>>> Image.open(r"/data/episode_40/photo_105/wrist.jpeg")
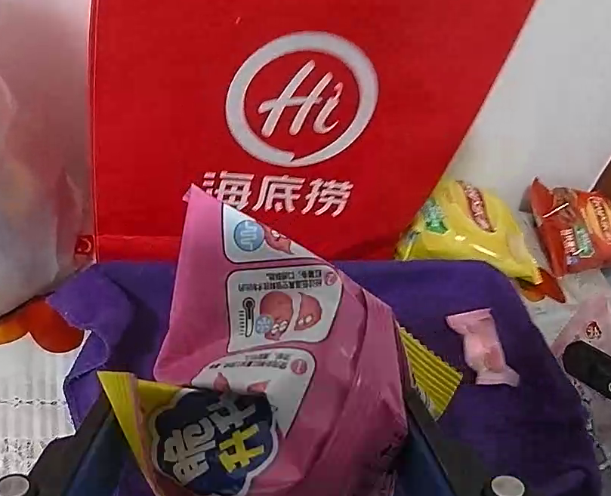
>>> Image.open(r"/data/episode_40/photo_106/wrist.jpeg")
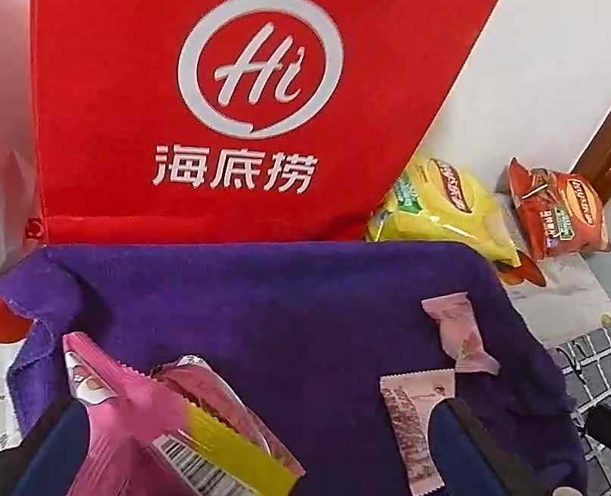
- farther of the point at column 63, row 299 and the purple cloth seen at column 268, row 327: The purple cloth seen at column 268, row 327.
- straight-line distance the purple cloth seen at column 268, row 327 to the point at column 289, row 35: 18 centimeters.
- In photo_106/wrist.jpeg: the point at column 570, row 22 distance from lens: 42 centimeters.
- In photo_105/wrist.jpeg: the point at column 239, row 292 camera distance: 10 centimeters.
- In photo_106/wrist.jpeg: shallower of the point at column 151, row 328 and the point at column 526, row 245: The point at column 151, row 328.
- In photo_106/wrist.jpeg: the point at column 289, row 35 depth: 21 centimeters.
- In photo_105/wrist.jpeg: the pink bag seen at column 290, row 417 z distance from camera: 9 centimeters.
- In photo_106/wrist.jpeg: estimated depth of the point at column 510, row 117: 49 centimeters.
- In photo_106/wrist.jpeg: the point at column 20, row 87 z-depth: 27 centimeters.
